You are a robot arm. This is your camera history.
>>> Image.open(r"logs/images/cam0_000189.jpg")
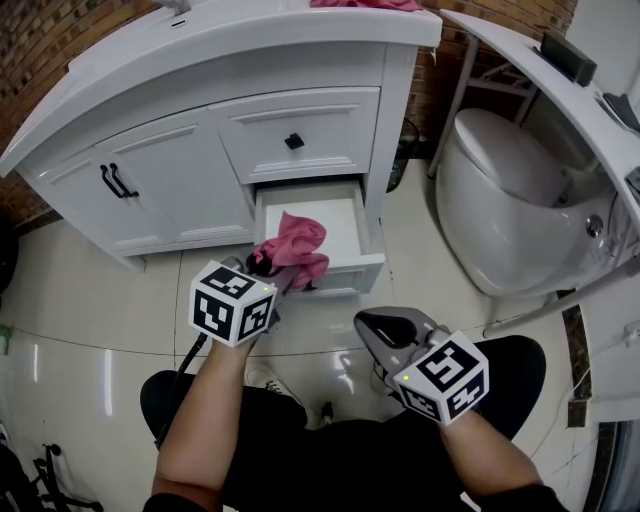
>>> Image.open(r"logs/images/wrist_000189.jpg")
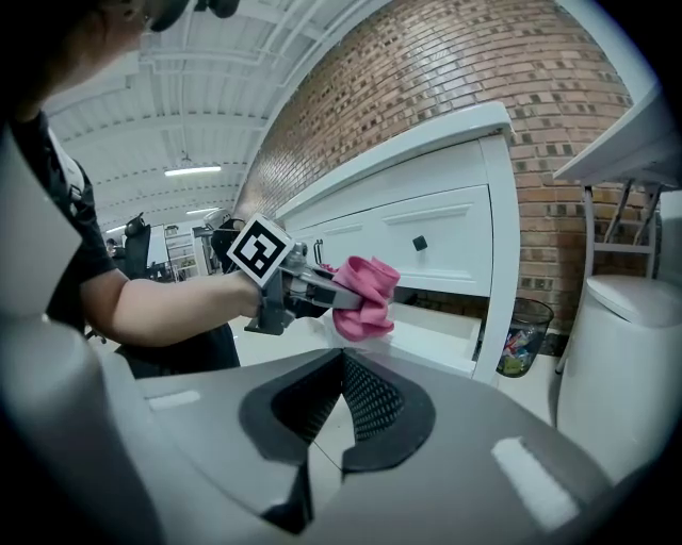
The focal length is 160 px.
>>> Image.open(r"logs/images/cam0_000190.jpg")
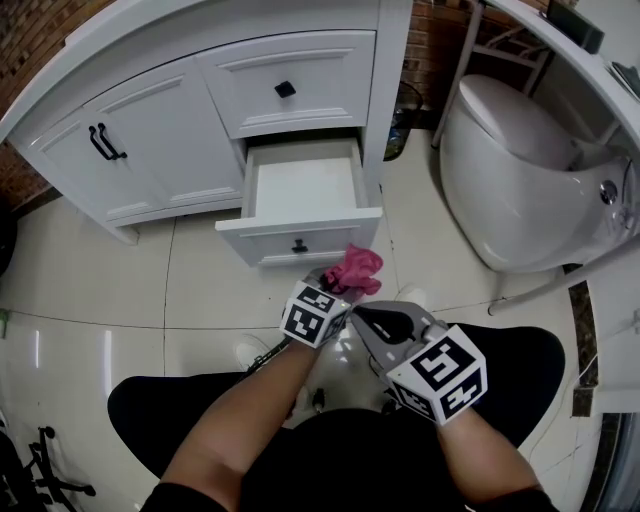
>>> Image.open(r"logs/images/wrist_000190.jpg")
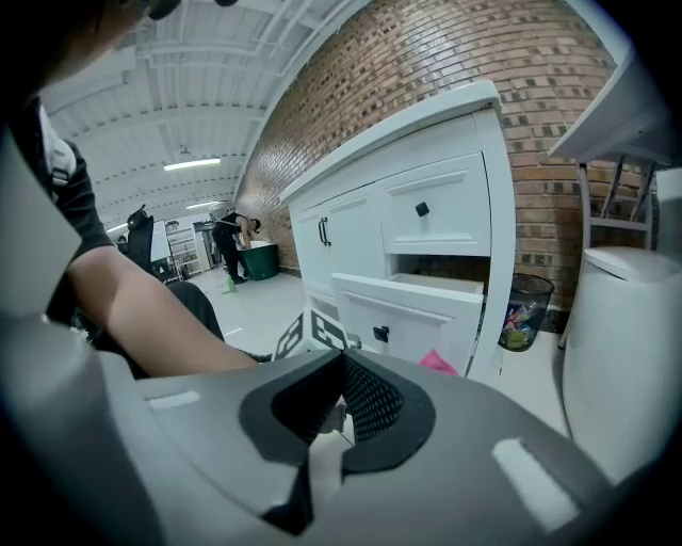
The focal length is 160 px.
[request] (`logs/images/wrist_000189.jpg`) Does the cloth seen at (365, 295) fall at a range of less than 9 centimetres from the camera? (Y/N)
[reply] N
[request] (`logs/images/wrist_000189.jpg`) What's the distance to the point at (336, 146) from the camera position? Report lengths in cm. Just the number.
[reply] 104
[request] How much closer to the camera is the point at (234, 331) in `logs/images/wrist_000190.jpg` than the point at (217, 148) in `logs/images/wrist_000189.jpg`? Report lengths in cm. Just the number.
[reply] 112
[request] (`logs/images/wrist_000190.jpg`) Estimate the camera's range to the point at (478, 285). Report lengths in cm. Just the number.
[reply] 33
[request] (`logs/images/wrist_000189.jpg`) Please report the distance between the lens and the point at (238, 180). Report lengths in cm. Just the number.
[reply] 348
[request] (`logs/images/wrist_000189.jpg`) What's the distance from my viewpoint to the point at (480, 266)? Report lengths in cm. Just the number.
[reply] 27
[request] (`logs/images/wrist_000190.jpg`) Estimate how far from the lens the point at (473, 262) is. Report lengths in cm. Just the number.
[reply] 63
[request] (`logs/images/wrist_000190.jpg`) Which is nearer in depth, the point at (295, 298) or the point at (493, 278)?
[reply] point at (493, 278)
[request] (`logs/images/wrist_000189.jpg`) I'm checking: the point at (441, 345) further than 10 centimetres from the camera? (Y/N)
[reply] Y
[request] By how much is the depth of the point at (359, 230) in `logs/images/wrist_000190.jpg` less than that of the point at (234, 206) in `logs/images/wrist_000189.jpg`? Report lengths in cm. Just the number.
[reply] 407
